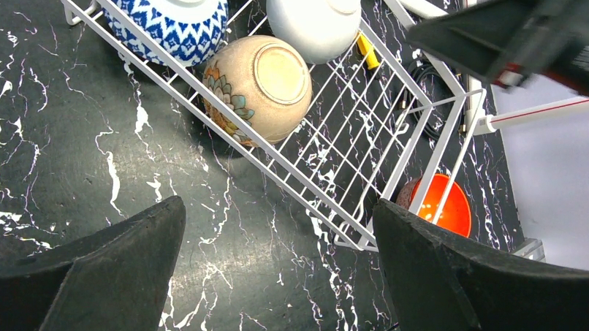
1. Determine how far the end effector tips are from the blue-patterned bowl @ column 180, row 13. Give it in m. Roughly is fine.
The fingertips are 0.20 m from the blue-patterned bowl @ column 180, row 13.
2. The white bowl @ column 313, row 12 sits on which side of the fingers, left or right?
Right, I think.
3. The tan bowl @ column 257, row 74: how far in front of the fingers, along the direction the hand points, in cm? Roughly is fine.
Around 16 cm to go.
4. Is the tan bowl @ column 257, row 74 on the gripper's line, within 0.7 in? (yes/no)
No
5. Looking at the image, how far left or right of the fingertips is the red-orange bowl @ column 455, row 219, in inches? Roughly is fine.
I'd say 10 in right.
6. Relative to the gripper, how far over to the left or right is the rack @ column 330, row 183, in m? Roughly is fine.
0.07 m right, roughly.
